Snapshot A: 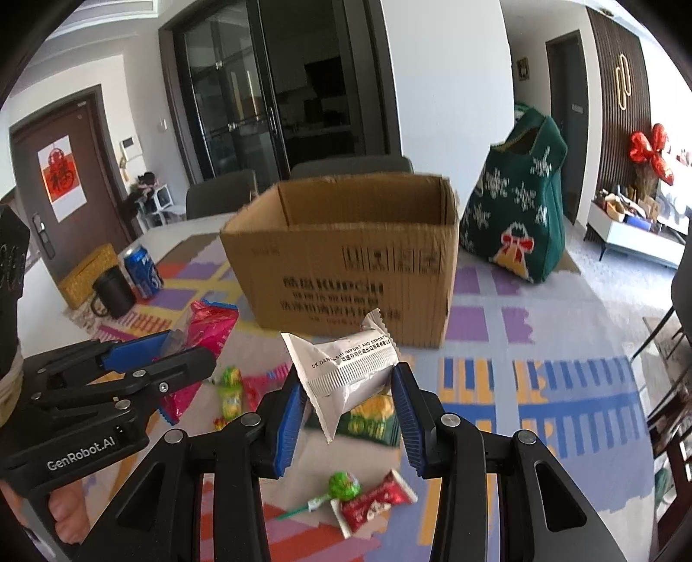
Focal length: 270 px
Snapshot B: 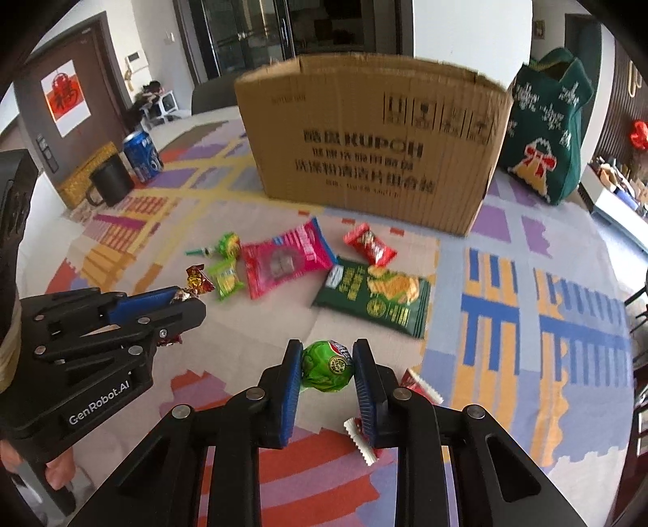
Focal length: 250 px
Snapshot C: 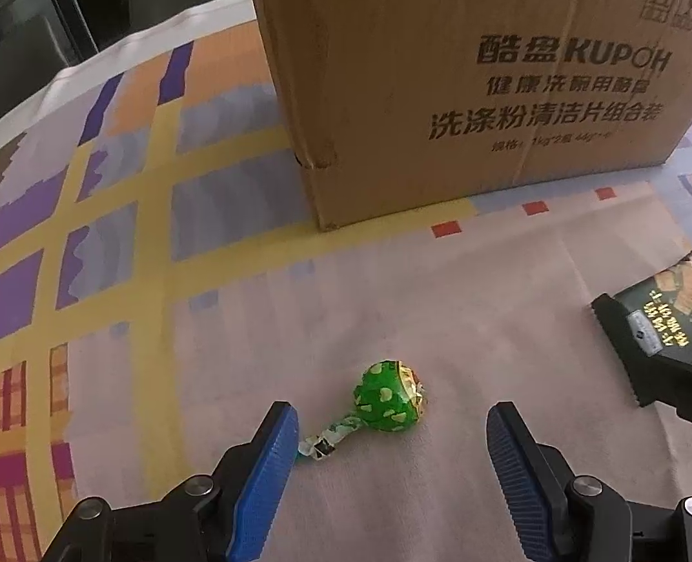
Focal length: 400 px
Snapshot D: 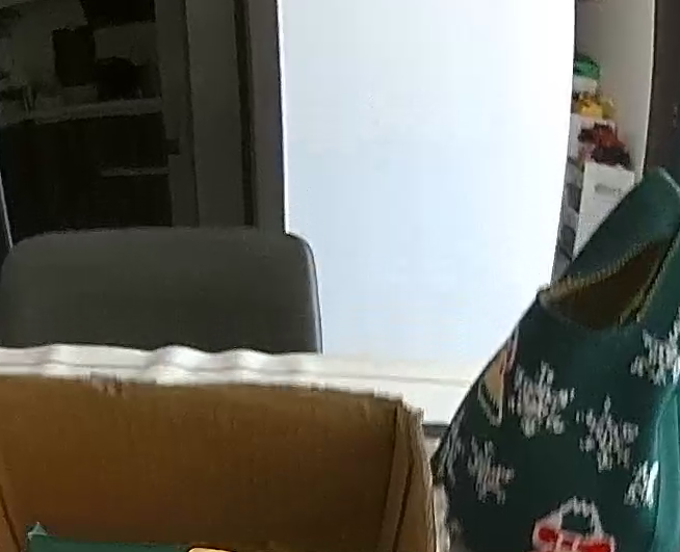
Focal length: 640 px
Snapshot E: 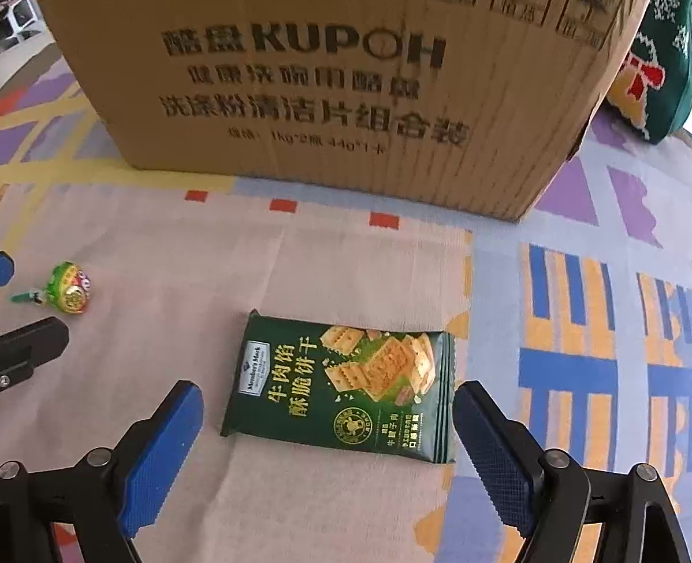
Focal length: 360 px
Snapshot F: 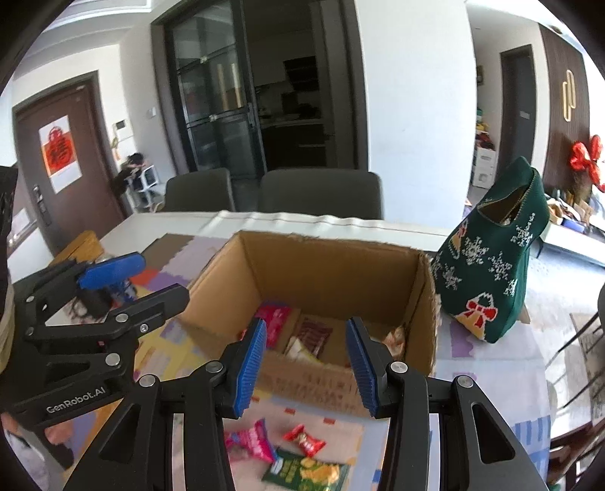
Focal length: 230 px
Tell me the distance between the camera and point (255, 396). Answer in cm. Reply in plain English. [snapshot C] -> The estimated depth of point (255, 396) from the camera is 15.3 cm.
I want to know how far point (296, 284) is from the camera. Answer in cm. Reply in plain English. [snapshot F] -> The image puts point (296, 284) at a depth of 32.3 cm.
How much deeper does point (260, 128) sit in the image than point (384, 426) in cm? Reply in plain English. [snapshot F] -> Subtracting the depth of point (384, 426) from that of point (260, 128) gives 116.4 cm.
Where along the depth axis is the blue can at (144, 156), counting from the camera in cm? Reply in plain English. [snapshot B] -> The image puts the blue can at (144, 156) at a depth of 34.7 cm.
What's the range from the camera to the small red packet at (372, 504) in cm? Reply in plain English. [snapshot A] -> The image puts the small red packet at (372, 504) at a depth of 15.5 cm.
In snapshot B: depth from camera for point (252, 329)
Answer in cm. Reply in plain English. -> Point (252, 329) appears at a camera distance of 19.2 cm.
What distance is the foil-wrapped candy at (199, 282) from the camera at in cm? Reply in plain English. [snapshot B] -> From the lens, the foil-wrapped candy at (199, 282) is about 14.9 cm away.
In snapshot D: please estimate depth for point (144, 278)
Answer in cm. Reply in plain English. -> The distance from the camera to point (144, 278) is 68.5 cm.
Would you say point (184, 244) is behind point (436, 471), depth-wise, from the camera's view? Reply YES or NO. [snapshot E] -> YES.
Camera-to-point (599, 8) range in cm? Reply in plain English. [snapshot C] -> The camera is separated from point (599, 8) by 9.5 cm.
